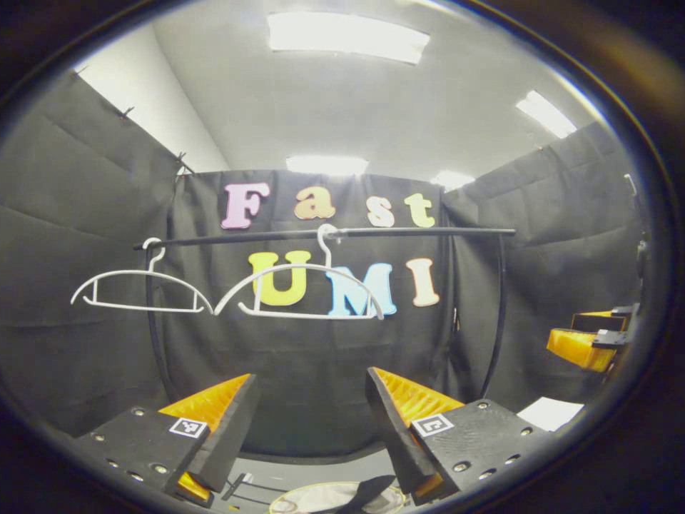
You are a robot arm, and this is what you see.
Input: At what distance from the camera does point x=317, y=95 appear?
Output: 1.89 m.
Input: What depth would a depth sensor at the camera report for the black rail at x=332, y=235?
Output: Estimated at 0.46 m.
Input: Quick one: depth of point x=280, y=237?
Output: It's roughly 0.47 m from the lens.
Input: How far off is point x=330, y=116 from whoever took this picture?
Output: About 2.22 m.
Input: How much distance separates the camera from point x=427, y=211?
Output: 1.51 m.
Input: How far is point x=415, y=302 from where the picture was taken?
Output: I'd say 1.23 m.
